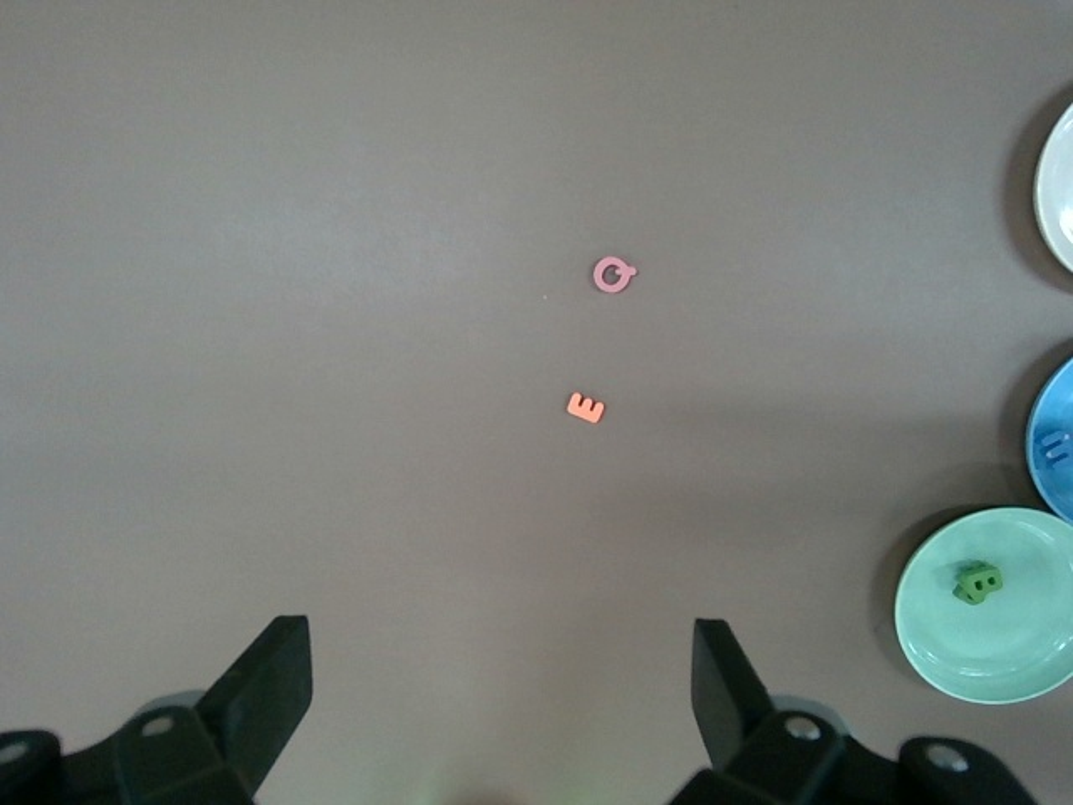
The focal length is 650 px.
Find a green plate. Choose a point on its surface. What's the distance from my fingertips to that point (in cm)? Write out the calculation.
Where the fingertips would meet: at (501, 655), depth ≈ 16.4 cm
Green plate: at (1000, 649), depth ≈ 64.4 cm
Ahead = object depth - fingertip depth = 64.4 - 16.4 = 48.0 cm
Right of the fingertips ≈ 46.8 cm
Down from the fingertips ≈ 17.8 cm
Total distance = sqrt(ahead^2 + right^2 + down^2) = sqrt(48.0^2 + 46.8^2 + 17.8^2) = 69.4 cm
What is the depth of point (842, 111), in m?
0.580
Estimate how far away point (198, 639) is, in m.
0.677
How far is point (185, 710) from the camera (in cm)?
11.0
